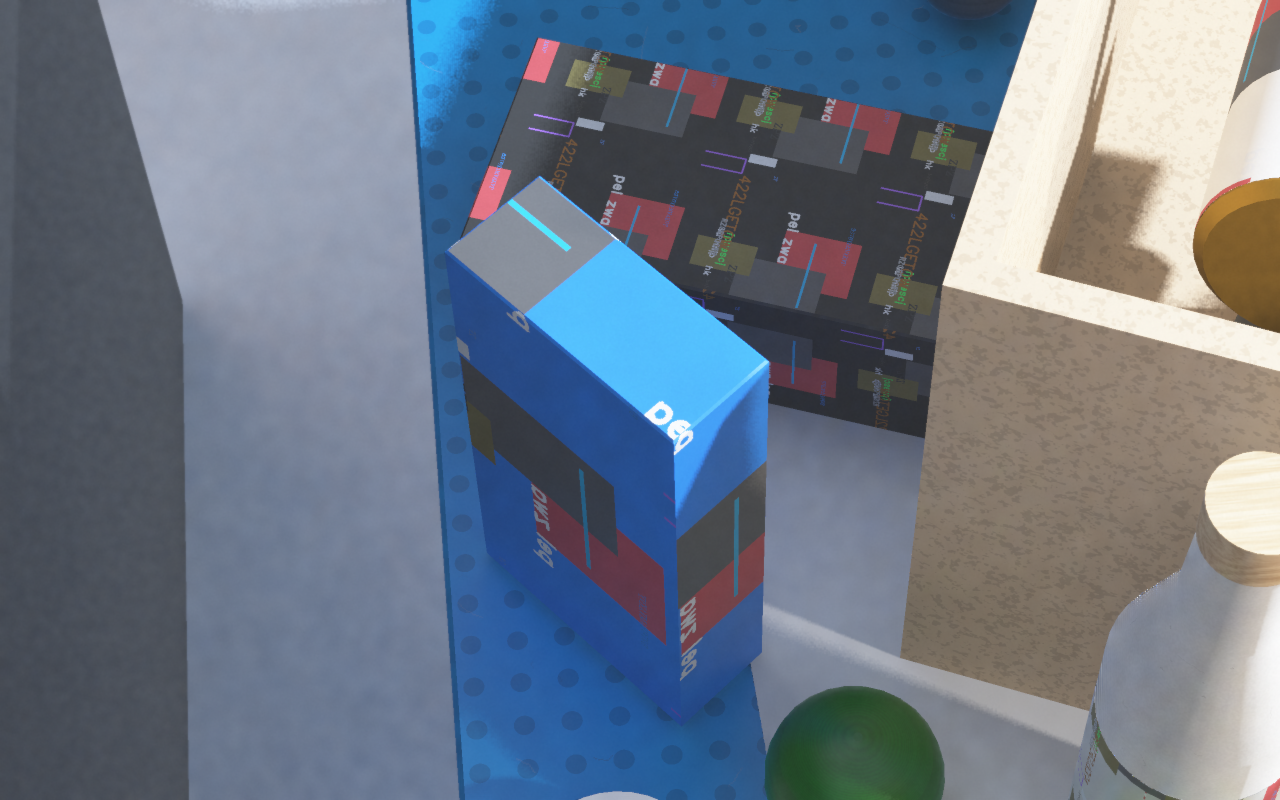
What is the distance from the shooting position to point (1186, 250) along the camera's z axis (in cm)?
104.6

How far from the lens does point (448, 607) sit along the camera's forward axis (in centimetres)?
98.2

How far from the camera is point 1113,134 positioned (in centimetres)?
107.4

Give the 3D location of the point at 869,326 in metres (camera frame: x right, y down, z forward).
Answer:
(0.076, -0.024, 0.961)

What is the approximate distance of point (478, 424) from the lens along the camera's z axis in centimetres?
91.1

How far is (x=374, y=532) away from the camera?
1765 mm

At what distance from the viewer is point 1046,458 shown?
0.833 metres

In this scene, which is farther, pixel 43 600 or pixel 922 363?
pixel 43 600

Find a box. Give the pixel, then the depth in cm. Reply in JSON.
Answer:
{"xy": [614, 446], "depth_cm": 83.5}

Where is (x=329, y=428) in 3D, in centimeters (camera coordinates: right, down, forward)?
(-19.4, 1.8, 180.6)

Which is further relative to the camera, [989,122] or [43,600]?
[43,600]

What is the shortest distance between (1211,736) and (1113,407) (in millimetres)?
94

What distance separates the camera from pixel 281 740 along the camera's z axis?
169.2cm

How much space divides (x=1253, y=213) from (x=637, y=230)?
0.213m

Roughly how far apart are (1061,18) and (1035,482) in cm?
13.5

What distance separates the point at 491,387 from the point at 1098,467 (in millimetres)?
185

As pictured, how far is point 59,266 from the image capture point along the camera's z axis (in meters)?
1.396

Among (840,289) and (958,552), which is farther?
(840,289)
